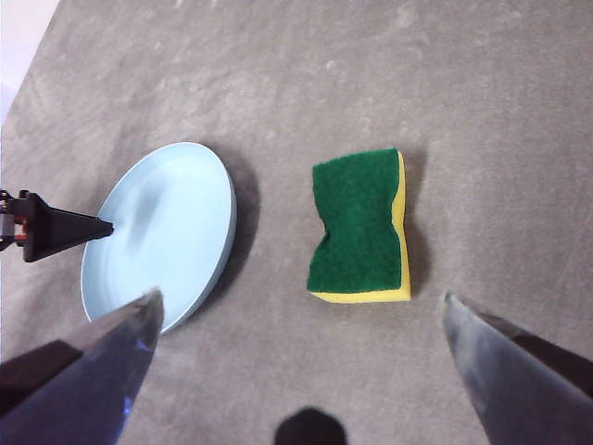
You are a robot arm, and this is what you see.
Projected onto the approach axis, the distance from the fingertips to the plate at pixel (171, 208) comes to 28.3 cm.
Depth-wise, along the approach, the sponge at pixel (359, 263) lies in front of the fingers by 12.1 cm.
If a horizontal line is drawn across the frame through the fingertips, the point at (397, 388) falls below it.
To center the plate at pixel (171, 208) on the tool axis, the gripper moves 13.2 cm left and 6.8 cm down.
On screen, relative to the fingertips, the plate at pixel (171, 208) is higher.
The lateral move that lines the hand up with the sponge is 3.5 cm right.
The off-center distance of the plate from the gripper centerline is 13.2 cm left.
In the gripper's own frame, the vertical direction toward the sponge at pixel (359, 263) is down.
